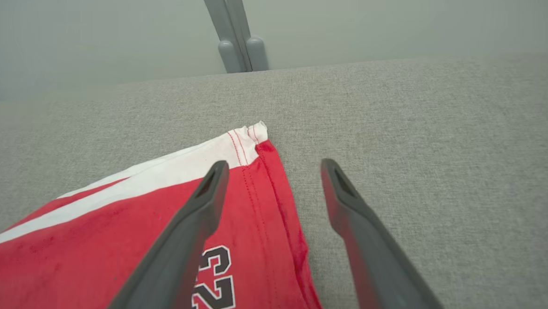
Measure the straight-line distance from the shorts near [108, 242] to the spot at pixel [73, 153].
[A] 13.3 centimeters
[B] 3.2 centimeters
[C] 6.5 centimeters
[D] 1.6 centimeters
[A] 13.3 centimeters

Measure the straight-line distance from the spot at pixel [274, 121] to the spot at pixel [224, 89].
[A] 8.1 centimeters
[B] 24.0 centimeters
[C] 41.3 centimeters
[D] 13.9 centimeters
[A] 8.1 centimeters

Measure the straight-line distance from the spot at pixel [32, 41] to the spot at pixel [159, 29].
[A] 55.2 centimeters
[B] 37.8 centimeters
[B] 37.8 centimeters

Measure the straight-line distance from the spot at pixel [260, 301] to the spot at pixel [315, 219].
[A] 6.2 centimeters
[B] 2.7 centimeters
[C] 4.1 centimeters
[A] 6.2 centimeters

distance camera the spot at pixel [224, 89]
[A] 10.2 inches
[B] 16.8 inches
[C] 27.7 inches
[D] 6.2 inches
[A] 10.2 inches

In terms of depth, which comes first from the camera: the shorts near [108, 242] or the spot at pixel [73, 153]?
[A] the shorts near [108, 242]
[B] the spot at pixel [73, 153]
[A] the shorts near [108, 242]

